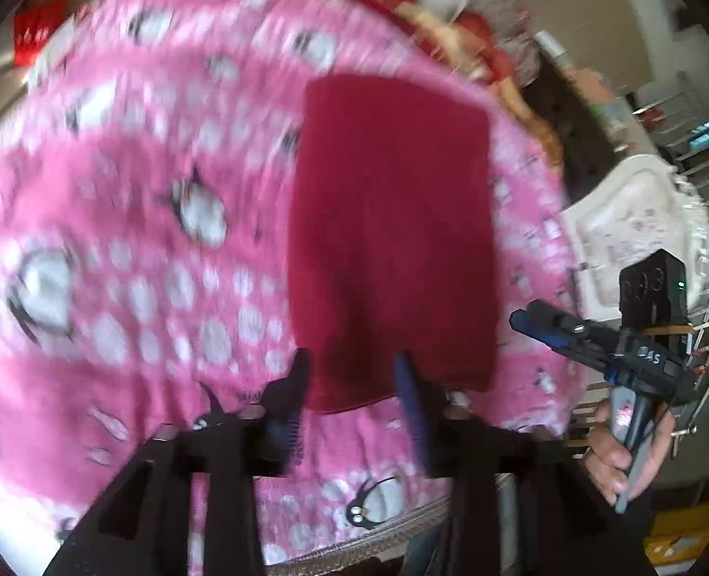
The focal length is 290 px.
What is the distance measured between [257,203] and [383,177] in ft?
0.279

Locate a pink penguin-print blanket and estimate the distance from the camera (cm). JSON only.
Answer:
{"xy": [142, 243], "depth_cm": 12.7}

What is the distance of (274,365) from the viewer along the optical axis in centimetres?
16.2

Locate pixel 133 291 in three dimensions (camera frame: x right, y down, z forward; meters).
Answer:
(-0.114, 0.001, 0.120)

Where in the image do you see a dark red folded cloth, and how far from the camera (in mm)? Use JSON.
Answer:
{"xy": [394, 243], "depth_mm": 184}

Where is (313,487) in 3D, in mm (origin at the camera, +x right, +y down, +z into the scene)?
(-25, 124, 150)

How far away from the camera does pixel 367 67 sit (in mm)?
255

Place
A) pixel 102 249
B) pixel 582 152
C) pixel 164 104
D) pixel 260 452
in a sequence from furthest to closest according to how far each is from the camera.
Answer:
pixel 582 152 → pixel 164 104 → pixel 102 249 → pixel 260 452

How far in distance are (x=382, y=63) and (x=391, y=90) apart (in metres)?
0.117

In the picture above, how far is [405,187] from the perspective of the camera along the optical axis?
191 millimetres

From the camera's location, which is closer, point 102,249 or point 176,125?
point 102,249

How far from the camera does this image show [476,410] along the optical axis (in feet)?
0.797

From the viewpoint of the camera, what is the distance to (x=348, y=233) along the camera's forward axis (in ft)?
0.555

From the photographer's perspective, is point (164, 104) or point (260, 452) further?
point (164, 104)

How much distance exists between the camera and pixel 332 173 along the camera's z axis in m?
0.171

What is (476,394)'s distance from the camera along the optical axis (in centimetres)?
24.9

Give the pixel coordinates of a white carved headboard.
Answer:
[635, 225]

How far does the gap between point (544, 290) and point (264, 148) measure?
0.428m

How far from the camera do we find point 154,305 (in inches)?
5.00

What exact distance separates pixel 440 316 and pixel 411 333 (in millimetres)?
28

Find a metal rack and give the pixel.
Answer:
(688,135)
